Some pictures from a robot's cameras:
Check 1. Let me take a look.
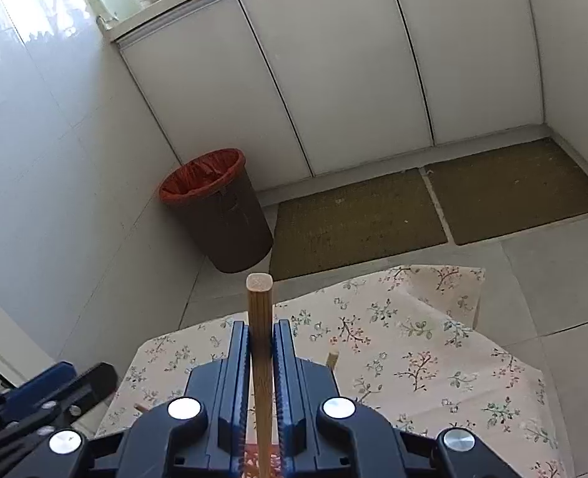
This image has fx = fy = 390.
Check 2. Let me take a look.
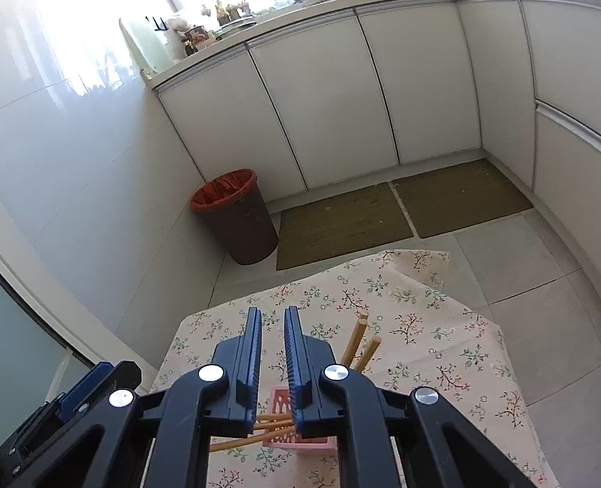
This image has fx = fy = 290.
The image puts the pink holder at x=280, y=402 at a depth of 12 inches.
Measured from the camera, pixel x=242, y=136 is 42 inches away.
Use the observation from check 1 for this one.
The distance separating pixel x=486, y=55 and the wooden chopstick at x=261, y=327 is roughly 45 inches.
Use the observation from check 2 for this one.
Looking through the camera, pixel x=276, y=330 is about 20 inches away.
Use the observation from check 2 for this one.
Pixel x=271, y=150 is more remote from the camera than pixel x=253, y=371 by 40 inches.
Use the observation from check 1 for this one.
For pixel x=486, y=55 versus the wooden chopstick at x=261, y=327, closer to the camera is the wooden chopstick at x=261, y=327.
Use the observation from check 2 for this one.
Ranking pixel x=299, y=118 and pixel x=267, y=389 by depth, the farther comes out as pixel x=299, y=118.
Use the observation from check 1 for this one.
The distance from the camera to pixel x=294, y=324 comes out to 21 inches.
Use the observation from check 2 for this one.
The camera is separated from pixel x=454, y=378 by 13 inches.
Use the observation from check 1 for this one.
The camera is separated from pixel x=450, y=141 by 44 inches.
